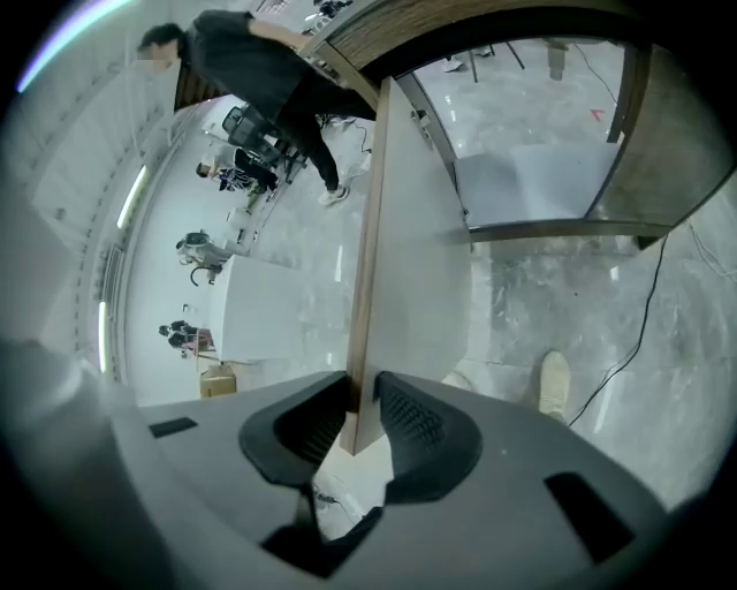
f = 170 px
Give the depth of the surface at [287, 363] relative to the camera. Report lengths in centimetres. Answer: 142.1 centimetres
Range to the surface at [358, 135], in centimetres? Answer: 132.2 centimetres
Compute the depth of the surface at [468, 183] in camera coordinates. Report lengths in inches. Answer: 18.7 inches
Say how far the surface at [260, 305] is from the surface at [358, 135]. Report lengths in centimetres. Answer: 172.8 centimetres
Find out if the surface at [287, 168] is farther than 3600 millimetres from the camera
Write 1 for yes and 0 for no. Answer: 0
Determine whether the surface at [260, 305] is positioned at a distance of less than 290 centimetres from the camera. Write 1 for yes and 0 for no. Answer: 1
